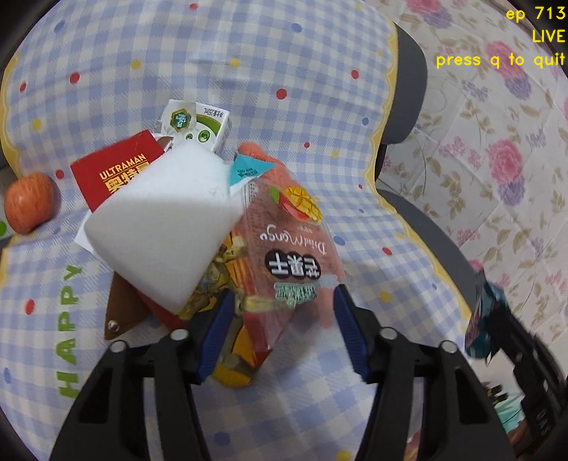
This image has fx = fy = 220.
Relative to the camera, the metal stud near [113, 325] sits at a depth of 9.0 centimeters.
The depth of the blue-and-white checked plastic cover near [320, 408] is 10.5 centimeters.
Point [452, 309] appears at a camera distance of 21.1 centimeters.
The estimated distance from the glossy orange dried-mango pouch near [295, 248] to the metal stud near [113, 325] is 12.0 centimeters.
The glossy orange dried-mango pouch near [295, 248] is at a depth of 13.0 centimeters.
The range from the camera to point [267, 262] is 11.4 centimeters.
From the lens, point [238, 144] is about 25.8 centimeters away.
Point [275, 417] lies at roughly 9.7 centimeters from the camera.
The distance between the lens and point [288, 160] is 30.4 centimeters.
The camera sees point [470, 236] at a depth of 41.7 centimeters.
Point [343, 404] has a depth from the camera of 11.0 centimeters.
